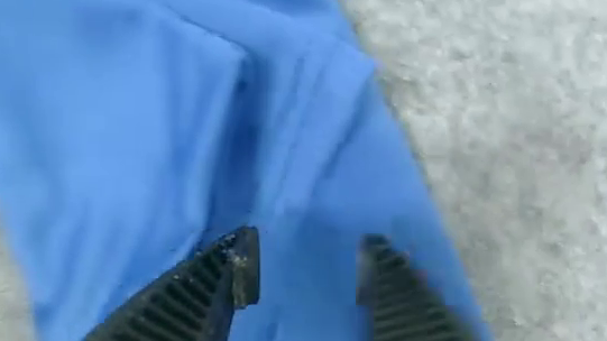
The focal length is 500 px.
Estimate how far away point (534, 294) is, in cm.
18.5
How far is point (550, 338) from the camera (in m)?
0.19
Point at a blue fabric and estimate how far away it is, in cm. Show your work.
Position in the image: (155, 82)
Edge pixels: (0, 220), (374, 68)
Span in the image = sqrt((374 - 0)^2 + (220 - 68)^2) = 404 px
Physical span ≈ 12.0 cm
Distance = focal length * physical span / span in the image = 500 * 12.0 / 404 = 14.9 cm
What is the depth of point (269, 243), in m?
0.16
